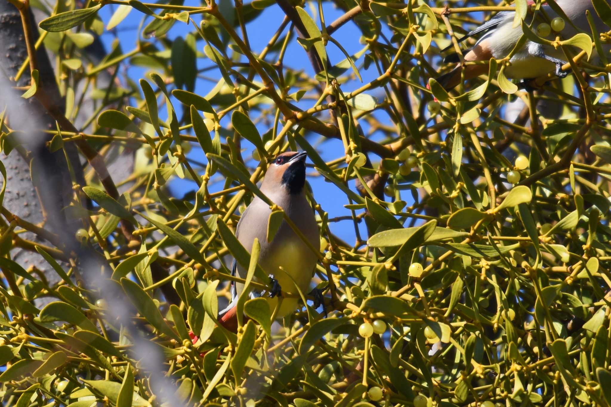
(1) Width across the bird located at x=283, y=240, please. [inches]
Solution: 2.5 inches.
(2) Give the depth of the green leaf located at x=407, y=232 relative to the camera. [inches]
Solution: 22.6 inches.
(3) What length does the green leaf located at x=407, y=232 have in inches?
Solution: 2.2 inches.
